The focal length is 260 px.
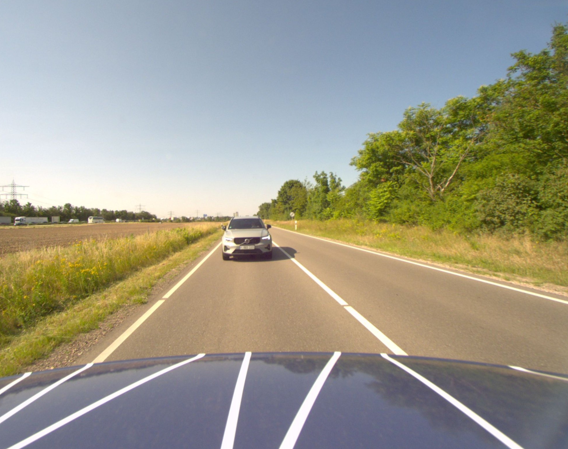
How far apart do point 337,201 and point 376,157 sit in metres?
11.4

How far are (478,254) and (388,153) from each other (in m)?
11.1

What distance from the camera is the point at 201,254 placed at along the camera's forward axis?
12193 mm

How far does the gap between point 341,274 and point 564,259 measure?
5.89m

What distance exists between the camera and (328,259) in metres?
10.3

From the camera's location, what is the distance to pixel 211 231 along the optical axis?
30155 mm

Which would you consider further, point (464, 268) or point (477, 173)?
point (477, 173)

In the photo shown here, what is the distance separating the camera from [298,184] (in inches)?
2136

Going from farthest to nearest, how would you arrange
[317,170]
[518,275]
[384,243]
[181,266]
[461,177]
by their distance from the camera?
[317,170] → [461,177] → [384,243] → [181,266] → [518,275]

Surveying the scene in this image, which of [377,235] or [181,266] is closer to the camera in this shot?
[181,266]

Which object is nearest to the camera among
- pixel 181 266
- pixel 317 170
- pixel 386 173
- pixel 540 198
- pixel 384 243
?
pixel 181 266

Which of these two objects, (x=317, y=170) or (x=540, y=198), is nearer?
(x=540, y=198)

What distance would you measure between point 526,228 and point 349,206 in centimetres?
1627

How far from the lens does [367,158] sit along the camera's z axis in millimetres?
20898

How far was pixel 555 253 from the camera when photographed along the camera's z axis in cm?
862

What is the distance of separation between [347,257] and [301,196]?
37893mm

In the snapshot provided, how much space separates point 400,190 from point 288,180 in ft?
124

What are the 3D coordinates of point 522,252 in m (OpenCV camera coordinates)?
(7.24, 0.85, 9.29)

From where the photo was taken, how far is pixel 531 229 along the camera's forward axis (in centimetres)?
960

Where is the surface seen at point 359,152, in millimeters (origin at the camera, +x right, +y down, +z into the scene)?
(6735, -6657, 25401)

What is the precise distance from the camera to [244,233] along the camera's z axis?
9.75m

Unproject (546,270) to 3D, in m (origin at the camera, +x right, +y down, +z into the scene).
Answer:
(6.70, 1.18, 7.88)

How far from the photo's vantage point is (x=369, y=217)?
2186 centimetres
